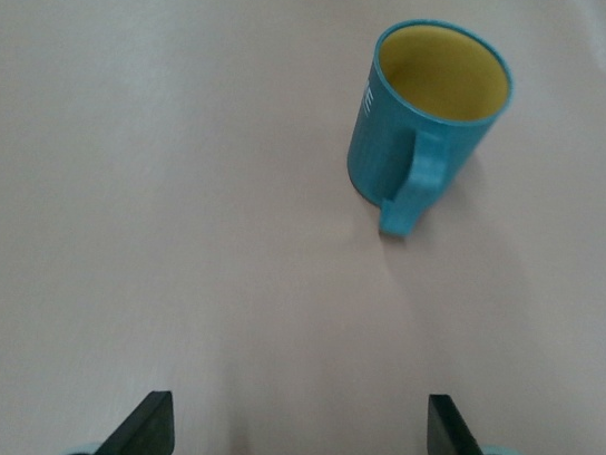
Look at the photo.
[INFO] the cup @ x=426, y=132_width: 6.9 cm
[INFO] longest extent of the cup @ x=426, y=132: 11.5 cm
